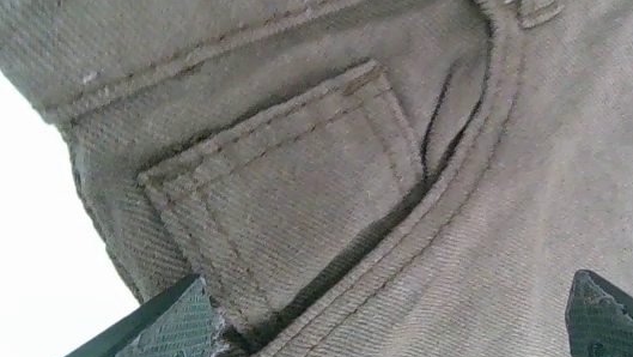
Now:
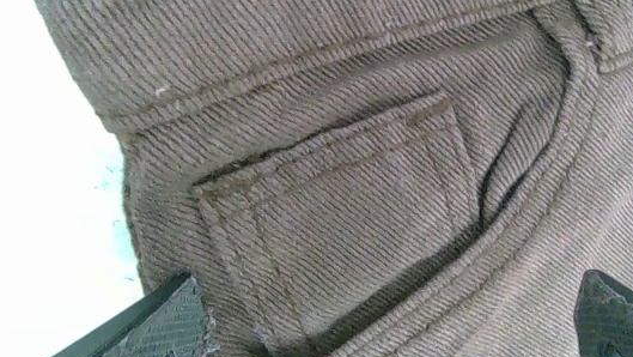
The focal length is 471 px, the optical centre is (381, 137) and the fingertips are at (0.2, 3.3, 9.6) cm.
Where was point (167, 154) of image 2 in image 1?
[102, 138]
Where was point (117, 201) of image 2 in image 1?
[73, 194]
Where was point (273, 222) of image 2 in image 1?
[223, 202]
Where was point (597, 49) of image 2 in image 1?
[516, 6]
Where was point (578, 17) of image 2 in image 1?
out of view
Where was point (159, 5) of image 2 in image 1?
[78, 0]
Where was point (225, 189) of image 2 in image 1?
[169, 173]
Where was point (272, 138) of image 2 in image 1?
[207, 118]
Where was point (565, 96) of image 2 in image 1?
[490, 54]
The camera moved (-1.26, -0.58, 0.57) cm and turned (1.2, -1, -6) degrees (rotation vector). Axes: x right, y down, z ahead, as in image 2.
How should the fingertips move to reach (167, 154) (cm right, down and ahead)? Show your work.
In image 1: (102, 138)
Lens distortion: small
Corrected for the turn = (102, 138) rotated by (-1.2, 1, 6) degrees = (114, 119)
Disparity in x = 114 − 167 = -53 px
Pixels from centre = 114 − 381 = -267 px
Depth = (focal length × move right − pixels from centre × move ahead) / disparity = (471 × (-1.26) − (-267) × 0.57) / (-53) = (-593.46 − (-152.19)) / (-53) = -441.27 / (-53) = 8.3 cm
Right of the camera = (x − centre x) × depth / focal length = (167 − 381) × 8.3 / 471 = -3.8 cm
Down from the camera = (y − centre y) × depth / focal length = (154 − 137) × 8.3 / 471 = 0.3 cm
Offset = (right, down, depth) − fingertips = (-3.8, 0.3, 8.3) − (0.2, 3.3, 9.6) = (-4.0, -3.0, -1.3) cm
Between the fingers? no
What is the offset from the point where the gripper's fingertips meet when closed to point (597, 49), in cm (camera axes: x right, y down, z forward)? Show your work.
In image 1: (516, 6)
Lens distortion: small
Corrected for the turn = (516, 6) rotated by (-1.2, 1, 6) degrees = (537, 31)
Disparity in x = 537 − 597 = -60 px
Pixels from centre = 537 − 381 = 156 px
Depth = (focal length × move right − pixels from centre × move ahead) / disparity = (471 × (-1.26) − 156 × 0.57) / (-60) = (-593.46 − 88.92) / (-60) = -682.38 / (-60) = 11.4 cm
Right of the camera = (x − centre x) × depth / focal length = (597 − 381) × 11.4 / 471 = 5.2 cm
Down from the camera = (y − centre y) × depth / focal length = (49 − 137) × 11.4 / 471 = -2.1 cm
Offset = (right, down, depth) − fingertips = (5.2, -2.1, 11.4) − (0.2, 3.3, 9.6) = (5.0, -5.4, 1.8) cm
Between the fingers? no
